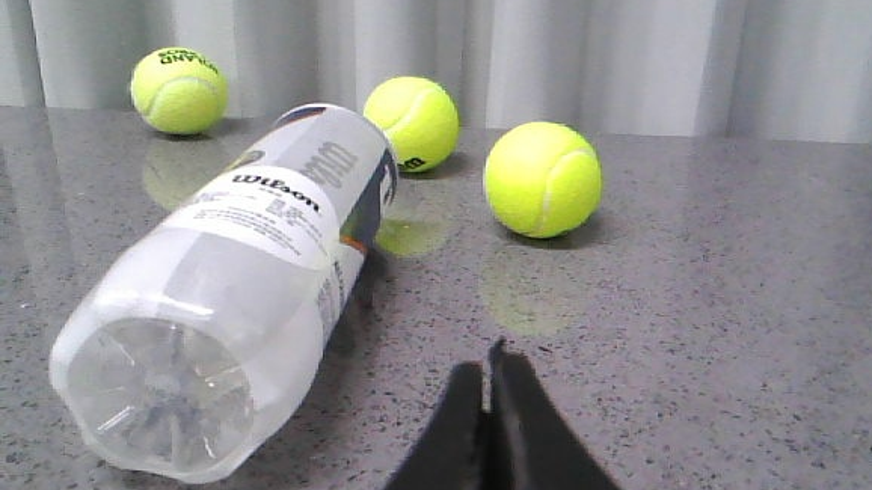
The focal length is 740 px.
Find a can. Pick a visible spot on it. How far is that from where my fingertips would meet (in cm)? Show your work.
Where the fingertips would meet: at (497, 414), depth: about 11.7 cm
Can: at (227, 303), depth: about 21.9 cm
Ahead = object depth - fingertip depth = 21.9 - 11.7 = 10.2 cm
Right of the fingertips: about -7.7 cm
Down from the fingertips: about -0.4 cm
Distance = sqrt(ahead^2 + right^2 + down^2) = sqrt(10.2^2 + (-7.7)^2 + (-0.4)^2) = 12.8 cm
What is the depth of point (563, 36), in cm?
64.6
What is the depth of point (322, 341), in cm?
25.4
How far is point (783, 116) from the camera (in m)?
0.683
